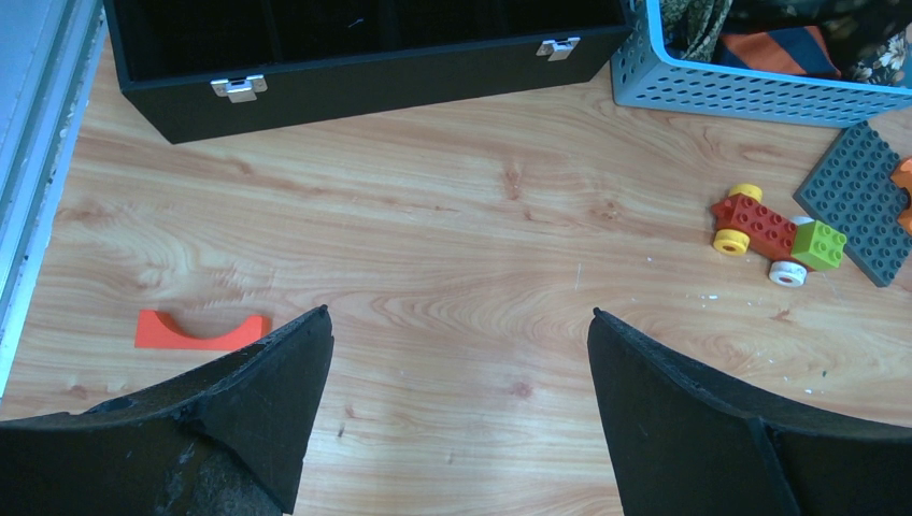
**Suppose the orange arch brick at (x=159, y=333) is moved to where the red block at (x=742, y=215) now sits. Which way does it go in the image, left or right?**
right

**Ranking the objects by how close they appear to the image's bottom edge, closest first, does the red block at (x=742, y=215) rank above the orange arch brick at (x=159, y=333)?**
no

**If a waterline drawn on the image rose steadily from its bottom edge, which of the red block at (x=742, y=215) or the orange arch brick at (x=159, y=333) would it reach first?**
the orange arch brick

**Which side of the red block at (x=742, y=215) do I nudge, left or right, so it ends up closer to the middle of the image?**
right

